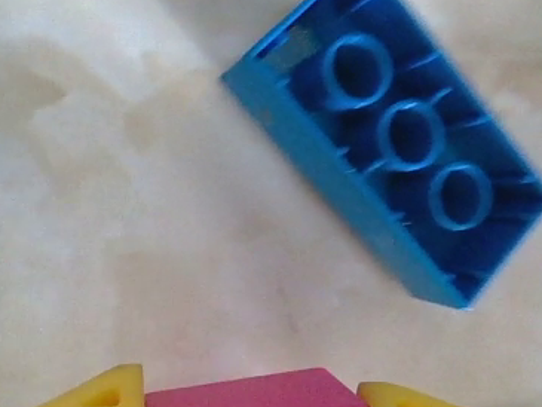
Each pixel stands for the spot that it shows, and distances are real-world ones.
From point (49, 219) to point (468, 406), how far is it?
10.4 cm

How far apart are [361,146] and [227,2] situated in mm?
42

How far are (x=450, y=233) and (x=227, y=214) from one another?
4.5 centimetres

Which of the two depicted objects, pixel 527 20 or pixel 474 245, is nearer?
pixel 474 245

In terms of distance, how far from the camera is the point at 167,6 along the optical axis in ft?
0.383

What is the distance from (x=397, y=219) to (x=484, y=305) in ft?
0.163

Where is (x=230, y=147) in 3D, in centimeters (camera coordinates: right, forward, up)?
(-0.8, 12.1, 1.2)

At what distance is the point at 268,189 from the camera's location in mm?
124

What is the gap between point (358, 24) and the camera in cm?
11.2

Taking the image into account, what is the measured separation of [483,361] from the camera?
5.58 inches

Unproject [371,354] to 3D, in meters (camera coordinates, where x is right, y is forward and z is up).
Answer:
(0.023, 0.132, -0.034)

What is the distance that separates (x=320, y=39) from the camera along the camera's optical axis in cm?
11.3

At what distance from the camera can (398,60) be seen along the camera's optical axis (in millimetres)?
114

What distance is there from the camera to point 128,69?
4.50 inches

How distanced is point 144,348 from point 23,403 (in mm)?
24

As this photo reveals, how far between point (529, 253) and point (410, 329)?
1.50 inches

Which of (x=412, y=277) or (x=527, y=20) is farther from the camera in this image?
(x=527, y=20)

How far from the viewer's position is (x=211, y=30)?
120 mm

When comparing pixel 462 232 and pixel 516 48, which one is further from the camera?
pixel 516 48

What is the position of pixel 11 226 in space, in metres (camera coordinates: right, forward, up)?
(-0.048, 0.107, -0.004)

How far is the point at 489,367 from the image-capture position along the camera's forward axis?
14.2 cm
